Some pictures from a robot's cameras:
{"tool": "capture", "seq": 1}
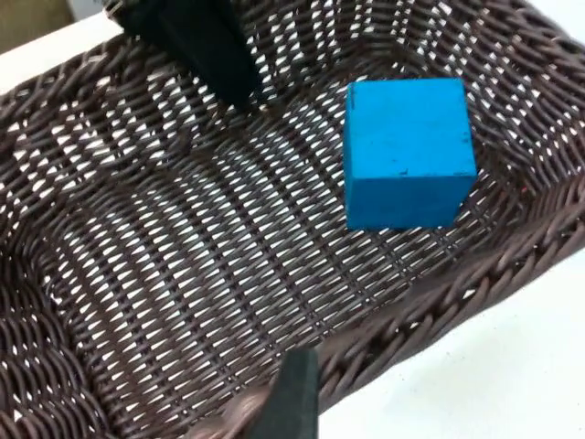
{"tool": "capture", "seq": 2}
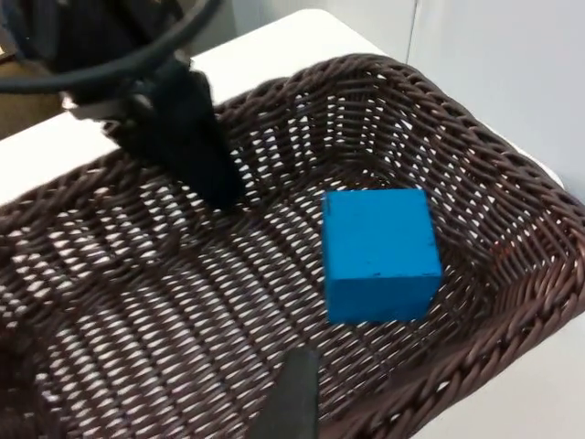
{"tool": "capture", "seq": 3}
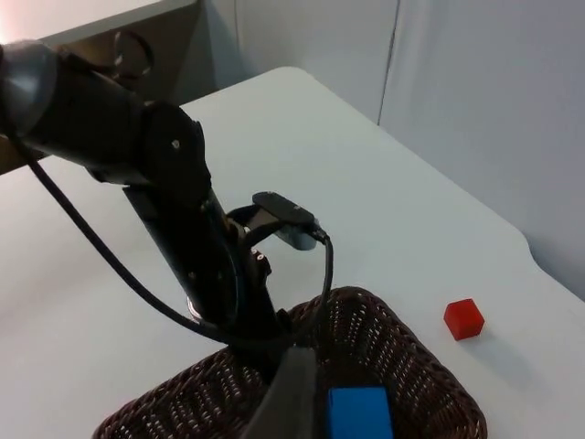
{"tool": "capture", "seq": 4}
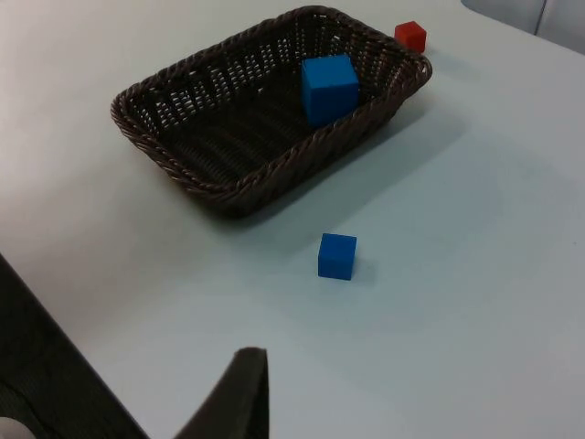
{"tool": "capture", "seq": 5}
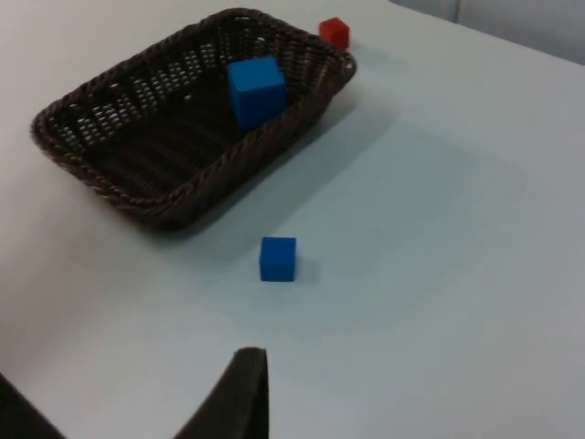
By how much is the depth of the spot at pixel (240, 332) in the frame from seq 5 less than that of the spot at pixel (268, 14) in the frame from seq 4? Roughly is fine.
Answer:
0.34 meters
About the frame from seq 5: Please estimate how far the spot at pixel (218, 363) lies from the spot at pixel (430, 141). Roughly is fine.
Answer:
0.33 meters
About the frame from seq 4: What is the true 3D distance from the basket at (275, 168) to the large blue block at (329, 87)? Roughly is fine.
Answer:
0.13 meters
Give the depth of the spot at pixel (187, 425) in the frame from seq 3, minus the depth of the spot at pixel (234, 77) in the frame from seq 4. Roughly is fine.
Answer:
-0.11 meters
